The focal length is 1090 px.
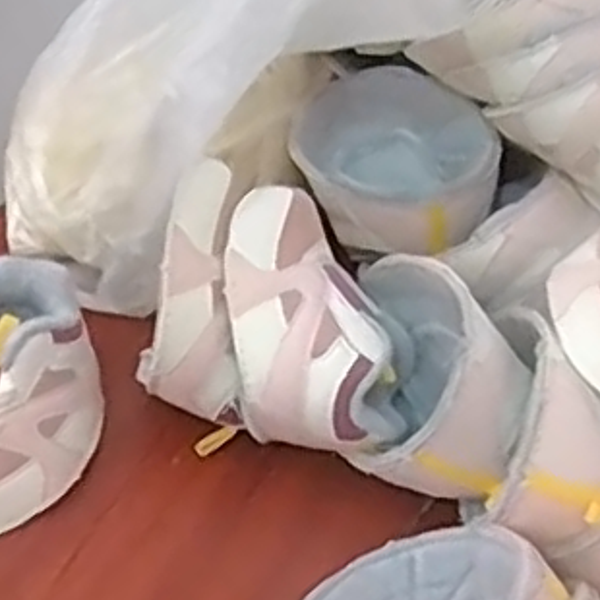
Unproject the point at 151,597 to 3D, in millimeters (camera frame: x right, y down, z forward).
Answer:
(-68, 135, 499)

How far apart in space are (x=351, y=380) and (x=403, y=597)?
10.1 cm

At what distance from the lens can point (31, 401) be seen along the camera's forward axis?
508mm

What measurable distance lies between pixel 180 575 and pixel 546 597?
0.553 ft

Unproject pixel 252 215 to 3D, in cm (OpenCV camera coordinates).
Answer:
(-2.3, -4.0, 52.2)

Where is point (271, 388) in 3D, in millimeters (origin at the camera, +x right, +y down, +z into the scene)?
(-13, 39, 494)

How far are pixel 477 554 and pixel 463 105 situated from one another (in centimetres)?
25.4

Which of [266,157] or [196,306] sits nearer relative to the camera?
[196,306]

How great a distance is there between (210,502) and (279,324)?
10.0cm

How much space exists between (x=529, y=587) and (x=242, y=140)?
29.2 centimetres

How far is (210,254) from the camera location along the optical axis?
0.501 meters

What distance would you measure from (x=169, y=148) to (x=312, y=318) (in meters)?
0.107

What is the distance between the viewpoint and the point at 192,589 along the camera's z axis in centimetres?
50.3

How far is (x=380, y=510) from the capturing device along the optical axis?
532 mm

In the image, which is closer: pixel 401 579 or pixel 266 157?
pixel 401 579

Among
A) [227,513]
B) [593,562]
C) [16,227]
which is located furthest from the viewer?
[16,227]

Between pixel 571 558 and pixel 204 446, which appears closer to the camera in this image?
pixel 571 558

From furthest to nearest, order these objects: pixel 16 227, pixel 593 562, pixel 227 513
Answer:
1. pixel 16 227
2. pixel 227 513
3. pixel 593 562

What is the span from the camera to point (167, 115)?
1.719 feet

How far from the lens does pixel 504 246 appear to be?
558 millimetres

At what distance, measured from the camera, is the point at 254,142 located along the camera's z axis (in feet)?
1.998

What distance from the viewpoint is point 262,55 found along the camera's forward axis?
1.645 ft

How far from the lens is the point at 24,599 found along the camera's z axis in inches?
19.34
